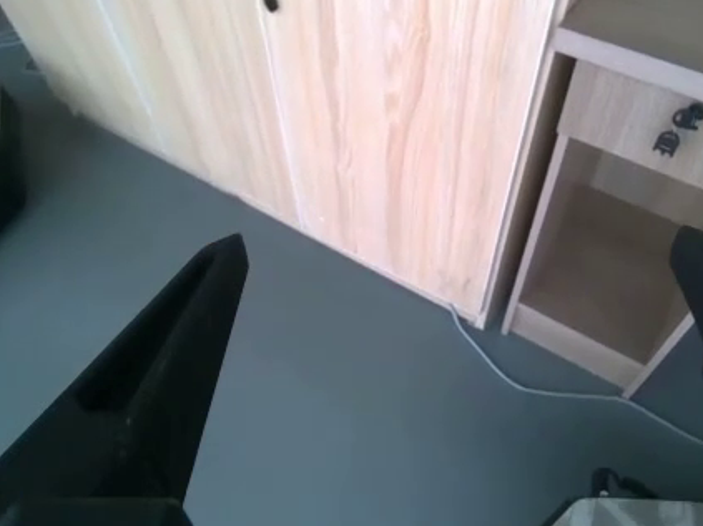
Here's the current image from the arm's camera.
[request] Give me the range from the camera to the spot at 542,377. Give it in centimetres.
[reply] 111.4 cm from the camera.
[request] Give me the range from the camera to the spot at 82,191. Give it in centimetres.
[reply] 151.7 cm from the camera.
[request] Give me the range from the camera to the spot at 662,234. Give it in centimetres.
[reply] 116.4 cm from the camera.
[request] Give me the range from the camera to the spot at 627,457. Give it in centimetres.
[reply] 100.3 cm from the camera.
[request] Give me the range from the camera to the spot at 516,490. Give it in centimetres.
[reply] 98.4 cm from the camera.
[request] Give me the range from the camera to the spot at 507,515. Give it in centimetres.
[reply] 95.9 cm from the camera.
